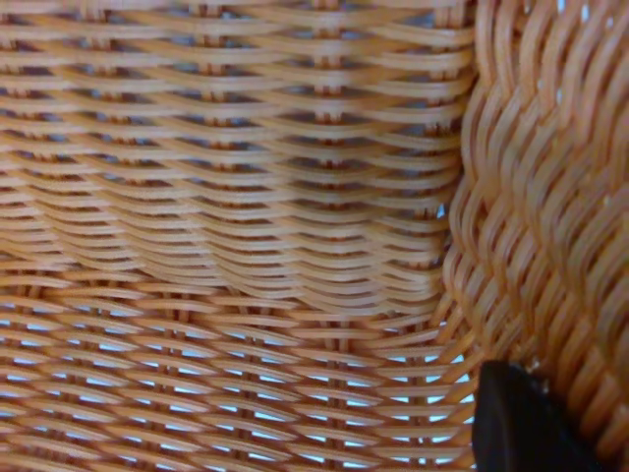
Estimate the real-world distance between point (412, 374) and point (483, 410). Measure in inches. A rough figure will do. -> Somewhere around 2 inches.
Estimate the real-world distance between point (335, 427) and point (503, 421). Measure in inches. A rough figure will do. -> Somewhere around 3 inches.
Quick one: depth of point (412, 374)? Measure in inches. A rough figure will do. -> Looks like 7 inches.
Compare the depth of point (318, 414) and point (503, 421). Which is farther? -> Point (318, 414) is further.
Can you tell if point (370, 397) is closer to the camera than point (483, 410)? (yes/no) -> No
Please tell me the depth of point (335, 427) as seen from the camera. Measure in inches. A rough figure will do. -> Around 7 inches.
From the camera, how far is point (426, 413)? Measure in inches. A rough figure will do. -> 7 inches from the camera.
